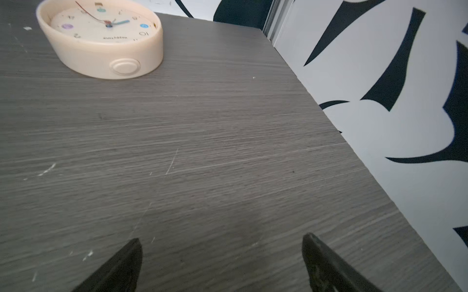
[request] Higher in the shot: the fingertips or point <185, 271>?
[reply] the fingertips
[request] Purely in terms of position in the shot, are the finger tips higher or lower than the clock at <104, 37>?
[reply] lower
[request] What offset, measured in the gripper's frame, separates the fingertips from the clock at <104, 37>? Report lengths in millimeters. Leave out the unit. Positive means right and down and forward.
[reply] [-140, -107, 163]
